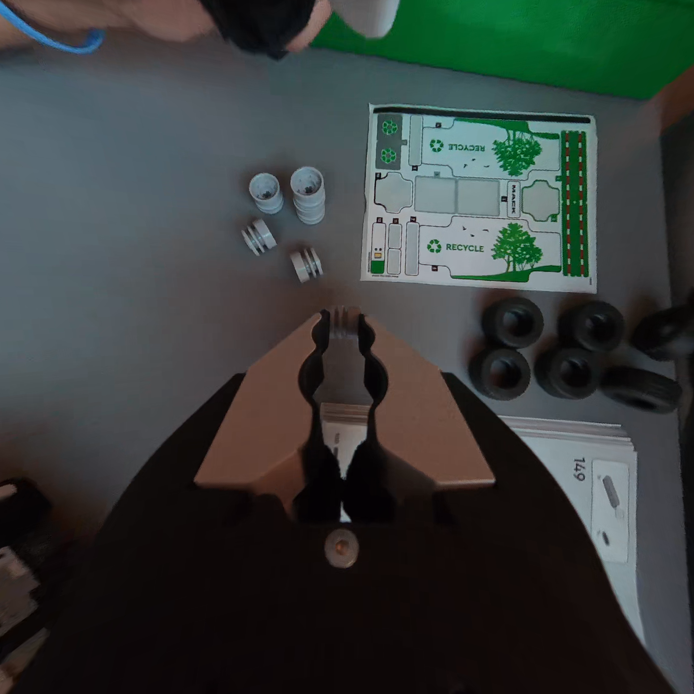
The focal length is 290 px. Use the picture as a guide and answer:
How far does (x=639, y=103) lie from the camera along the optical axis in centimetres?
19.1

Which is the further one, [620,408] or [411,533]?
[620,408]

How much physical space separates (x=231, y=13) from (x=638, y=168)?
0.248 meters

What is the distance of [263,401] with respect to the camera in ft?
0.277

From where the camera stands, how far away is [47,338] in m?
0.173

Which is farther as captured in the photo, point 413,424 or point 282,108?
point 282,108

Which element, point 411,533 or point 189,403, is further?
point 189,403

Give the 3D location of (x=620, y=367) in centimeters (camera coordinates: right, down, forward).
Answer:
(15.0, 1.1, 15.9)

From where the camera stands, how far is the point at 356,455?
16.2cm

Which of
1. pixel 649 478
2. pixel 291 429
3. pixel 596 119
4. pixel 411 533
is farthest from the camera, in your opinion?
pixel 596 119

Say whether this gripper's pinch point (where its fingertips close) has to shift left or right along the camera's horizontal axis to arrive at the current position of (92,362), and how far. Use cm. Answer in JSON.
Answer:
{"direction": "left", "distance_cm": 15.0}

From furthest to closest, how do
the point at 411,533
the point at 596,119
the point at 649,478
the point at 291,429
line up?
1. the point at 596,119
2. the point at 649,478
3. the point at 291,429
4. the point at 411,533

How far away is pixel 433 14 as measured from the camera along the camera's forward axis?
162 millimetres

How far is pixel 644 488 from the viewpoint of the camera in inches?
6.55

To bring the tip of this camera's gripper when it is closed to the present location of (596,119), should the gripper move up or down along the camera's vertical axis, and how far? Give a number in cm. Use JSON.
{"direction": "up", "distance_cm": 13.3}

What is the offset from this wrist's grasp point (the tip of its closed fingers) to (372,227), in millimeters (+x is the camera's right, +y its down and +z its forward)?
(17, -59, 30)

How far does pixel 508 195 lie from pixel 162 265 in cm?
22.0

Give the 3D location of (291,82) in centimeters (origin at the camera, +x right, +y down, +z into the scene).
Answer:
(-3.7, -17.4, 19.1)

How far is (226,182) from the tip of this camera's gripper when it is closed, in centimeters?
12.1

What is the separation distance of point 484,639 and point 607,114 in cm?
28.6

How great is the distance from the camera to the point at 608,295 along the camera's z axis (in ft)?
0.585

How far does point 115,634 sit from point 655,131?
330 mm

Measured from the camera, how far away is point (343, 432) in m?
0.164

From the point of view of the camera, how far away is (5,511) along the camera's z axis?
146mm

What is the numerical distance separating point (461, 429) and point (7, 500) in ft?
0.739

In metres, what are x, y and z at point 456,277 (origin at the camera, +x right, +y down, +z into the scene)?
(0.068, -0.043, 0.179)

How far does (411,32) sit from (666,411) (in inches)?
10.06
